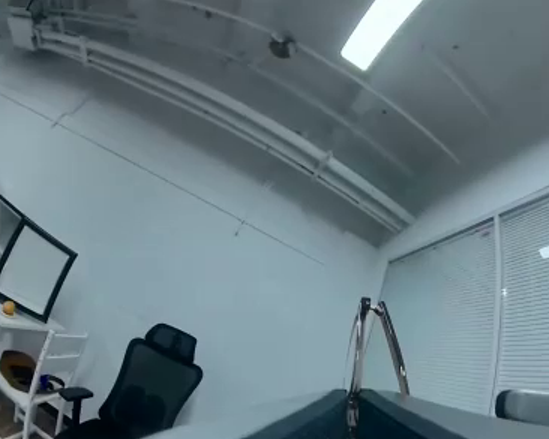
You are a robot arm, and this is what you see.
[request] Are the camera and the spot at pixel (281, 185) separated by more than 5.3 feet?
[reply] yes
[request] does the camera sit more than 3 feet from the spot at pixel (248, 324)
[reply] yes
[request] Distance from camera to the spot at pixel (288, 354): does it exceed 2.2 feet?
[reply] yes
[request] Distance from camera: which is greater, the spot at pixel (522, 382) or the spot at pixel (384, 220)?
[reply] the spot at pixel (384, 220)
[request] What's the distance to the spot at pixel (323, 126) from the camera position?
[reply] 8.6 feet
